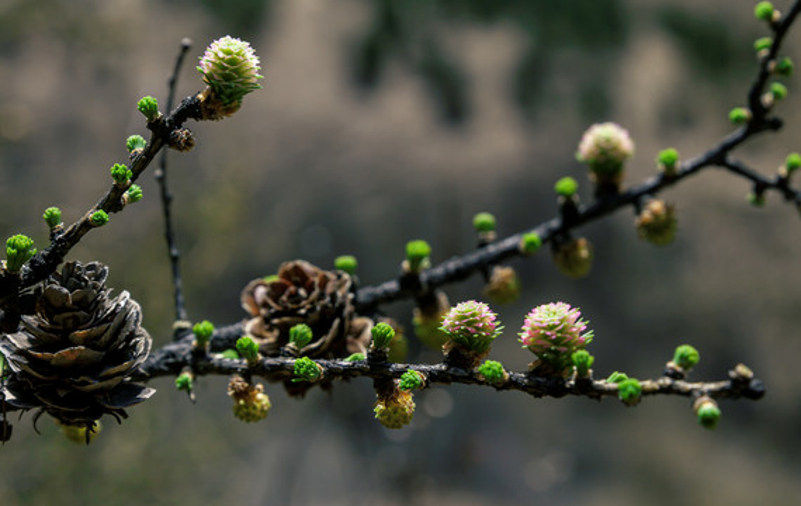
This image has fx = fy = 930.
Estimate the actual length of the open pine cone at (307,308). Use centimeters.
2.5 centimetres
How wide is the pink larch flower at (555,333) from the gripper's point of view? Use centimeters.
1.1 centimetres
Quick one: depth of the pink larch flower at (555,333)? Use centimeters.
14.3 centimetres
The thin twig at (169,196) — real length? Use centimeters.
5.6 centimetres
